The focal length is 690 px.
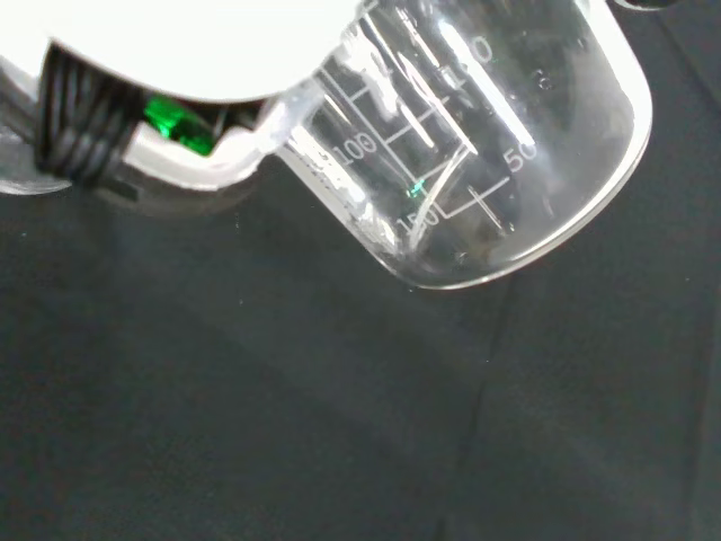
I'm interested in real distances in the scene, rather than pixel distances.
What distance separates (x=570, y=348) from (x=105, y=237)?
0.889 feet

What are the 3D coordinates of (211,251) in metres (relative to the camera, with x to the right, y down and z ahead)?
(-0.058, -0.008, 0.264)

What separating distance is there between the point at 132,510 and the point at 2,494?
4.1cm

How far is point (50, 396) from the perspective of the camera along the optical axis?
222 mm

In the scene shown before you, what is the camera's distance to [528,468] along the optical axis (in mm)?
364

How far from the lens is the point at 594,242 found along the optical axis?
432mm

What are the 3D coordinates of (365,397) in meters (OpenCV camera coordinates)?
(0.001, 0.055, 0.302)

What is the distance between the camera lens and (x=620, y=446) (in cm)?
42.0

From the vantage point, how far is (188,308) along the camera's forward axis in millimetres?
255

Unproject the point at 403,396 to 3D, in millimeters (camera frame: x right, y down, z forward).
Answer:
(18, 57, 316)

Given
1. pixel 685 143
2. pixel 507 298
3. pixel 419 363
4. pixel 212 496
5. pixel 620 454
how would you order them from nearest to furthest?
pixel 212 496
pixel 419 363
pixel 507 298
pixel 620 454
pixel 685 143

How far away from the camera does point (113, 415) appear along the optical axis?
23.3 centimetres

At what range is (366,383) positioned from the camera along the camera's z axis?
0.303m

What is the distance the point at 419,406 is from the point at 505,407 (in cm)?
6.1

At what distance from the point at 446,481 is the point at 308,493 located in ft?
0.260

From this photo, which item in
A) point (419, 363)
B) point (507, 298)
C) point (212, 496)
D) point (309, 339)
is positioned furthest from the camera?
point (507, 298)

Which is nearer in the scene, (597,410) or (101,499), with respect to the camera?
(101,499)

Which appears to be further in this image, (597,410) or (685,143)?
(685,143)

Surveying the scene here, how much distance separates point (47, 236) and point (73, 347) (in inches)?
1.48

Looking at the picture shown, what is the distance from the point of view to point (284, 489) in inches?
10.65

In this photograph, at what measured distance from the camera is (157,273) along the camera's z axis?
0.249 metres

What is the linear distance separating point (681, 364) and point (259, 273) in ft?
1.104

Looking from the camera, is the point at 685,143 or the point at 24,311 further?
the point at 685,143
